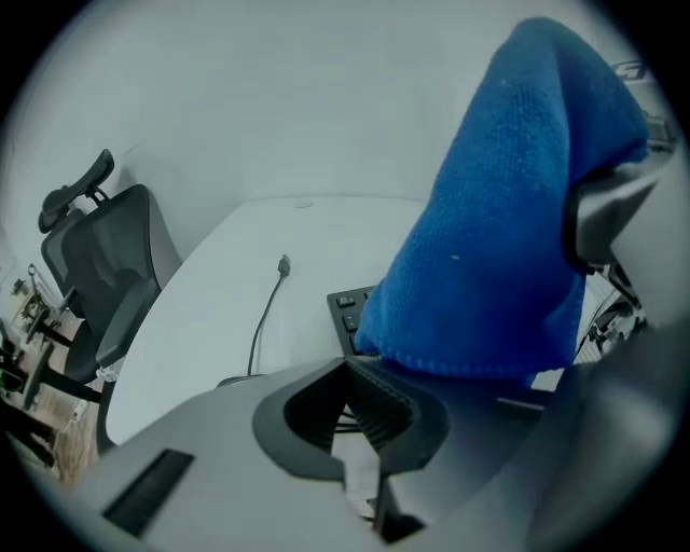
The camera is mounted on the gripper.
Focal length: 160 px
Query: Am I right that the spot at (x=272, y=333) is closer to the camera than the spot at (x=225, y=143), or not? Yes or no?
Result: yes
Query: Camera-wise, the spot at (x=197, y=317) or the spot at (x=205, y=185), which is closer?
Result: the spot at (x=197, y=317)
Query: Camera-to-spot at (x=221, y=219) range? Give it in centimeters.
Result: about 46.9 cm
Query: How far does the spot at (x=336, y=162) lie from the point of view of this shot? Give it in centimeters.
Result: about 42.7 cm
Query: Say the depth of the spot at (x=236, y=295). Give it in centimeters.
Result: about 17.4 cm
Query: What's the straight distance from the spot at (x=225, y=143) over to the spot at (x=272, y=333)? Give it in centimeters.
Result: about 55.2 cm
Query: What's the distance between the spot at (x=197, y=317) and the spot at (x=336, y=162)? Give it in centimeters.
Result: about 49.8 cm
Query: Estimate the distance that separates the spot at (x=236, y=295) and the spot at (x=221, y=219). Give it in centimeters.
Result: about 47.5 cm
